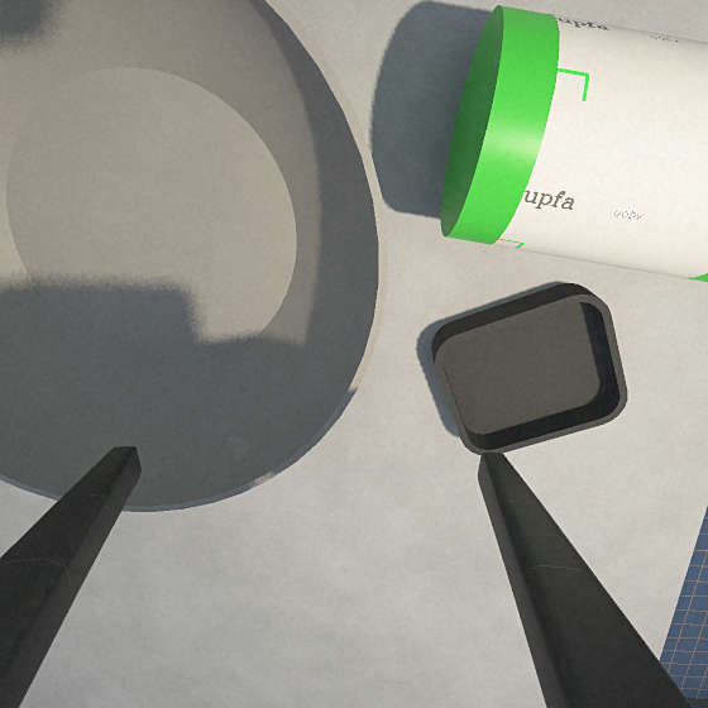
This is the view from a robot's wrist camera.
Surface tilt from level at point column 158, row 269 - 0 deg
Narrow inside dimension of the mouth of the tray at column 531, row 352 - 5.6 cm
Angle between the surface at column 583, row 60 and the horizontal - 37 deg
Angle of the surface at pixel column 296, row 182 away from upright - 45 deg
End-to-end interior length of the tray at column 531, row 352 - 6.7 cm
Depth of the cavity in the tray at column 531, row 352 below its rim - 1.4 cm
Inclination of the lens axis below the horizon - 67 deg
